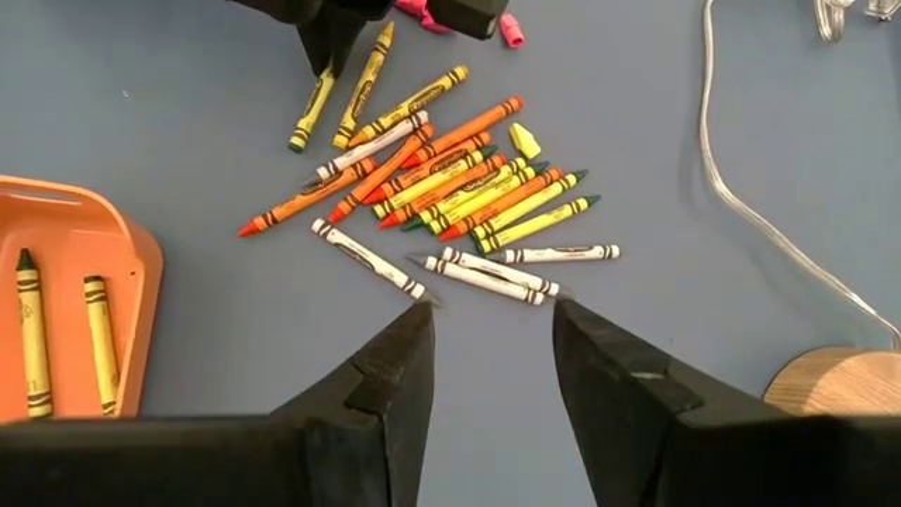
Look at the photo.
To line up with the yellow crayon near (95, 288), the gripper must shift left.
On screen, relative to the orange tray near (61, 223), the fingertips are lower.
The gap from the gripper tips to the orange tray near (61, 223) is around 27 cm.
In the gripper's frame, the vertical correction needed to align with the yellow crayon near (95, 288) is 5 cm down.
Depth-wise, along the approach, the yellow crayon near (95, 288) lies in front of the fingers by 13 cm.
